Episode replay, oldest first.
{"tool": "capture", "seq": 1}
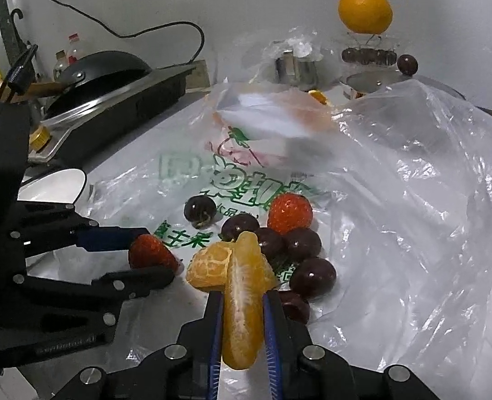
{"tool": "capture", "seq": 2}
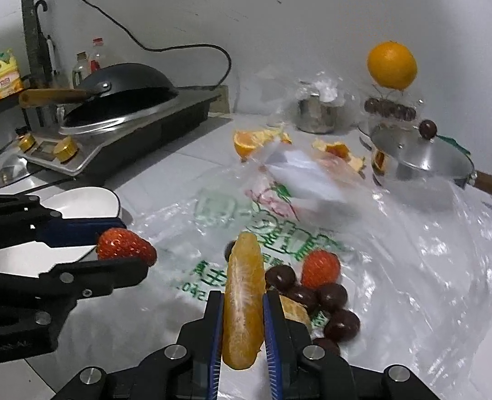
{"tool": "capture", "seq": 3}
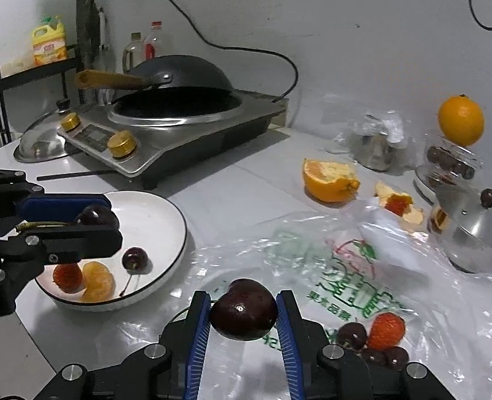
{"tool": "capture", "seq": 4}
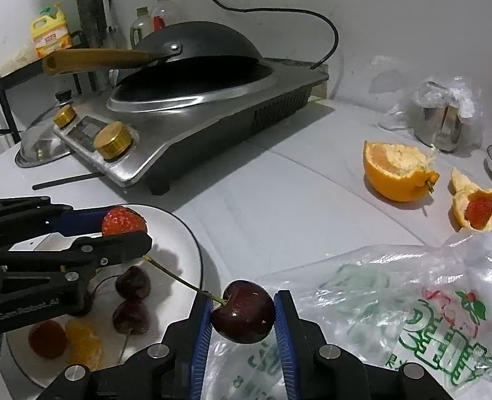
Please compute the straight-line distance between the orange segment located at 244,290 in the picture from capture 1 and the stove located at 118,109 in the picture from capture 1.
The direct distance between the orange segment located at 244,290 in the picture from capture 1 and the stove located at 118,109 in the picture from capture 1 works out to 17.2 inches.
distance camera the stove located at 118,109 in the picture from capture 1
Measured from the camera, the stove located at 118,109 in the picture from capture 1 is 17.0 inches away.
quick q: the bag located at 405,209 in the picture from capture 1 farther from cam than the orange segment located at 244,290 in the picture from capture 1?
yes
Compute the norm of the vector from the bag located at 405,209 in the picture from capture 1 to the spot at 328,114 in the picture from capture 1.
The distance from the bag located at 405,209 in the picture from capture 1 to the spot at 328,114 in the picture from capture 1 is 3.1 inches.
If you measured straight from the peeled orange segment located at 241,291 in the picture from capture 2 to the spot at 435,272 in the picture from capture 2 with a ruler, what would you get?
The peeled orange segment located at 241,291 in the picture from capture 2 and the spot at 435,272 in the picture from capture 2 are 6.3 inches apart.
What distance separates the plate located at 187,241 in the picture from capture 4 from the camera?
The plate located at 187,241 in the picture from capture 4 appears at a camera distance of 8.5 inches.
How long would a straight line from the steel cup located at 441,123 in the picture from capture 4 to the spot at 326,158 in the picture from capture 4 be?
The spot at 326,158 in the picture from capture 4 lies at a distance from the steel cup located at 441,123 in the picture from capture 4 of about 8.5 inches.
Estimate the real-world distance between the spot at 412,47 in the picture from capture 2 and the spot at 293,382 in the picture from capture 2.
Measured point to point, the spot at 412,47 in the picture from capture 2 and the spot at 293,382 in the picture from capture 2 are 26.2 inches apart.
